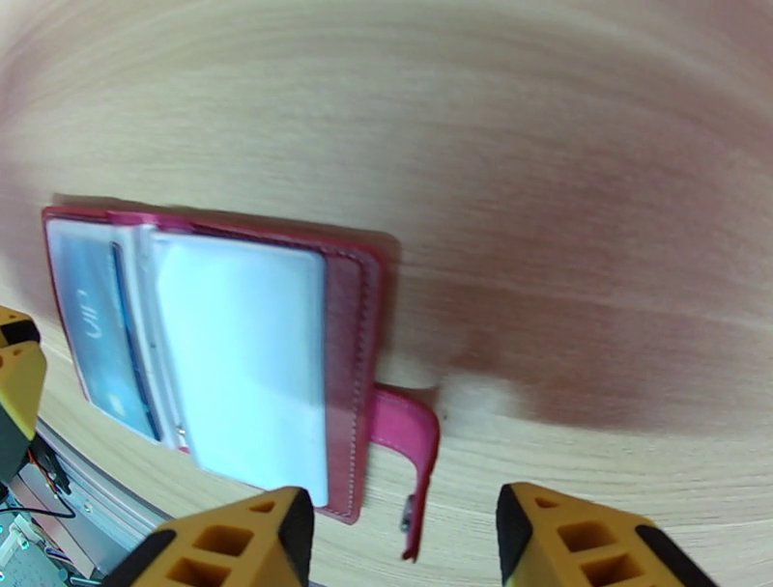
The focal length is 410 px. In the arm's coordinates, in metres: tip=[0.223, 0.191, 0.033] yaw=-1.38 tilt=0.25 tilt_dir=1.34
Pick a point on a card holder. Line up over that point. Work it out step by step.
Card holder: pixel (363, 412)
Going straight down, the gripper lands at: (429, 436)
Gap right in the image ≈ -0.019 m
Gap up in the image ≈ 0.007 m
Image right, in the arm's axes = (cos(yaw), sin(yaw)) = (cos(-1.38), sin(-1.38)) = (0.190, -0.982)
Image up, in the arm's axes = (-sin(yaw), cos(yaw)) = (0.982, 0.190)
Move = gap right × image right + gap up × image up = -0.019 × (0.190, -0.982) + 0.007 × (0.982, 0.190) = (0.003, 0.020) m
Goal = tip + move = (0.223, 0.191) + (0.003, 0.020) = (0.226, 0.211) m
Length of the move = √(0.003² + 0.020²) = 0.02022 m
Lined up before moving (within 0.02 m)? 0.02022 ≥ 0.02, so no
